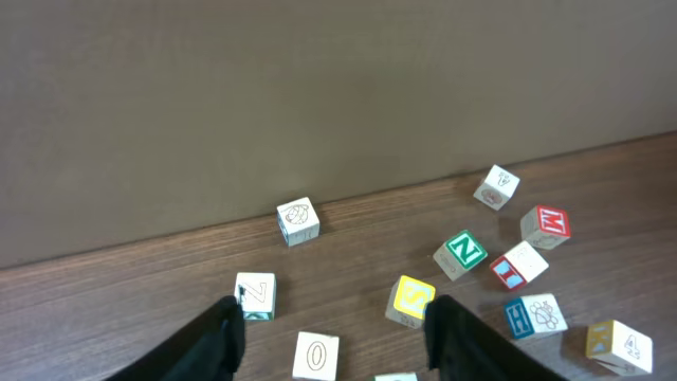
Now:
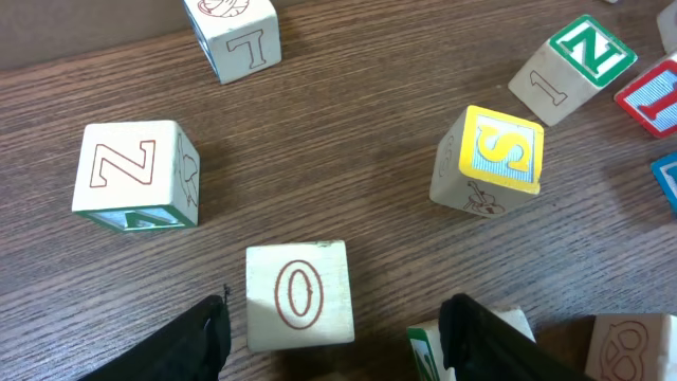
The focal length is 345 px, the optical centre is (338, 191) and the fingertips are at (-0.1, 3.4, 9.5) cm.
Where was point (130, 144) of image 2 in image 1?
[256, 283]
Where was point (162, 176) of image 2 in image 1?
[268, 299]
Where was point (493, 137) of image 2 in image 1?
[411, 291]
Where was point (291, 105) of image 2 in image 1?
[322, 260]
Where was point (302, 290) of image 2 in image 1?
[318, 354]
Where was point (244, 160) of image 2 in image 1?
[297, 288]
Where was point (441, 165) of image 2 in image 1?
[391, 300]
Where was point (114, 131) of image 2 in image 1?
[249, 277]
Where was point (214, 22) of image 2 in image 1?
[291, 226]
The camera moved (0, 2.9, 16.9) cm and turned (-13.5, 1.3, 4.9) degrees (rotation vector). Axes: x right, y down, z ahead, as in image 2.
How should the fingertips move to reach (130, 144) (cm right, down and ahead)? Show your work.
In image 1: (256, 283)
Lens distortion: small
Without the rotation = (256, 283) rotated by (13.5, -1.3, -4.9) degrees = (255, 207)
Shift in x = 255 - 130 = 125 px
Pixels from centre = 255 - 338 = -83 px
Depth = (focal length · move right - pixels from centre · move ahead) / shift = (345 · 0 - (-83) · 16.9) / 125 = (0 - (-1402.7)) / 125 = 1402.7 / 125 = 11.2 cm
Right of the camera = (x - centre x) · depth / focal length = (130 - 338) · 11.2 / 345 = -6.8 cm
Down from the camera = (y - centre y) · depth / focal length = (144 - 191) · 11.2 / 345 = -1.5 cm
From the fingertips = (right, down, depth) - fingertips = (-6.8, -1.5, 11.2) - (-0.1, 3.4, 9.5) = (-6.7, -4.9, 1.7) cm
Would closing now pinch that exact spot? no
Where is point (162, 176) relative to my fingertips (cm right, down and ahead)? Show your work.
In image 1: (268, 299)
Lens distortion: small
Without the rotation = (268, 299) rotated by (13.5, -1.3, -4.9) degrees = (269, 220)
Shift in x = 269 - 162 = 107 px
Pixels from centre = 269 - 338 = -69 px
Depth = (focal length · move right - pixels from centre · move ahead) / shift = (345 · 0 - (-69) · 16.9) / 107 = (0 - (-1166.1)) / 107 = 1166.1 / 107 = 10.9 cm
Right of the camera = (x - centre x) · depth / focal length = (162 - 338) · 10.9 / 345 = -5.6 cm
Down from the camera = (y - centre y) · depth / focal length = (176 - 191) · 10.9 / 345 = -0.5 cm
From the fingertips = (right, down, depth) - fingertips = (-5.6, -0.5, 10.9) - (-0.1, 3.4, 9.5) = (-5.5, -3.9, 1.4) cm
Would closing now pinch that exact spot? no
